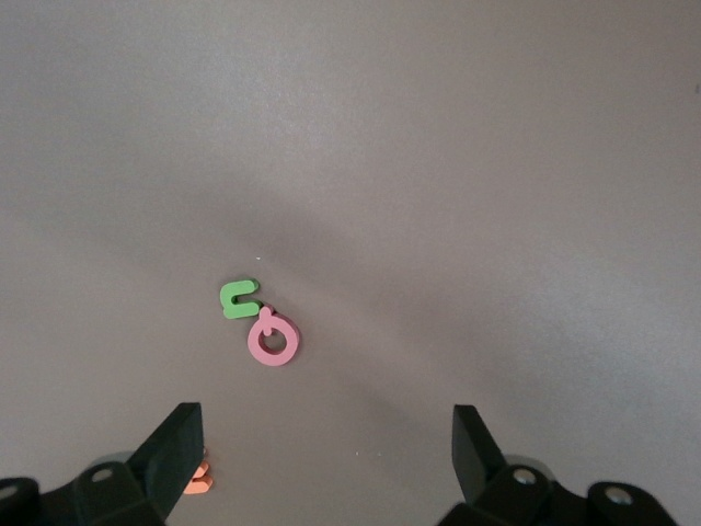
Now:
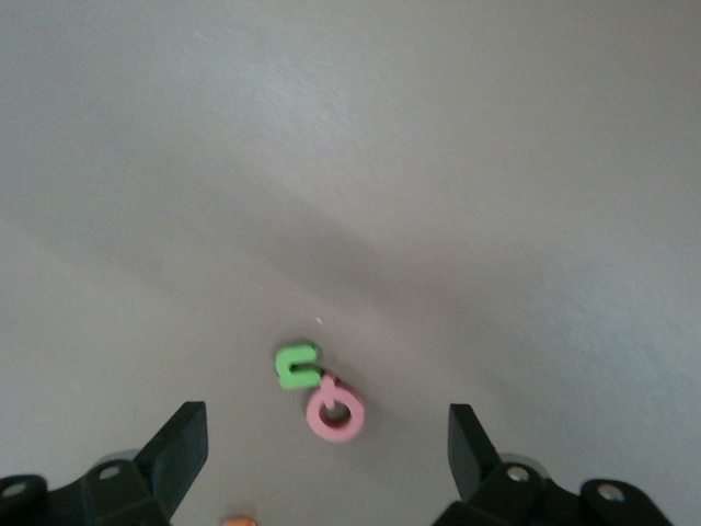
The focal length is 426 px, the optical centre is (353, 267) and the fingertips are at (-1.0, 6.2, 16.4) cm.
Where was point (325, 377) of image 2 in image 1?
[264, 308]
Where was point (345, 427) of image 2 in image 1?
[280, 352]
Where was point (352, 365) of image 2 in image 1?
[288, 299]
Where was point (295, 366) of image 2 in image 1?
[237, 299]
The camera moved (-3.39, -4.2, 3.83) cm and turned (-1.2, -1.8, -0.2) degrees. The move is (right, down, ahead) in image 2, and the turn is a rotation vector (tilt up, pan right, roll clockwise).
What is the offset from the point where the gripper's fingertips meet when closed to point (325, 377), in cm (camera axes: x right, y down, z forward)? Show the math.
Match in image 1: (264, 308)
Lens distortion: small
Without the rotation = (264, 308) rotated by (1.2, 1.8, 0.2) degrees = (278, 299)
Disparity in y = 299 − 377 = -78 px
Pixels from centre = 299 − 267 = 32 px
Depth = (focal length × move down − pixels from centre × move ahead) / disparity = (426 × (-4.2) − 32 × 3.83) / (-78) = (-1789.2 − 122.56) / (-78) = -1911.76 / (-78) = 24.5 cm
Right of the camera = (x − centre x) × depth / focal length = (325 − 353) × 24.5 / 426 = -1.6 cm
Down from the camera = (y − centre y) × depth / focal length = (377 − 267) × 24.5 / 426 = 6.3 cm
Offset = (right, down, depth) − fingertips = (-1.6, 6.3, 24.5) − (-1.0, 6.2, 16.4) = (-0.6, 0.1, 8.1) cm
Between the fingers? no
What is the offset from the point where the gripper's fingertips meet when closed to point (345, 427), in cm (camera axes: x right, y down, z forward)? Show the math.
Match in image 1: (280, 352)
Lens distortion: small
Without the rotation = (280, 352) rotated by (1.2, 1.8, 0.2) degrees = (294, 342)
Disparity in y = 342 − 427 = -85 px
Pixels from centre = 342 − 267 = 75 px
Depth = (focal length × move down − pixels from centre × move ahead) / disparity = (426 × (-4.2) − 75 × 3.83) / (-85) = (-1789.2 − 287.25) / (-85) = -2076.45 / (-85) = 24.4 cm
Right of the camera = (x − centre x) × depth / focal length = (345 − 353) × 24.4 / 426 = -0.5 cm
Down from the camera = (y − centre y) × depth / focal length = (427 − 267) × 24.4 / 426 = 9.2 cm
Offset = (right, down, depth) − fingertips = (-0.5, 9.2, 24.4) − (-1.0, 6.2, 16.4) = (0.5, 3.0, 8.0) cm
Between the fingers? no
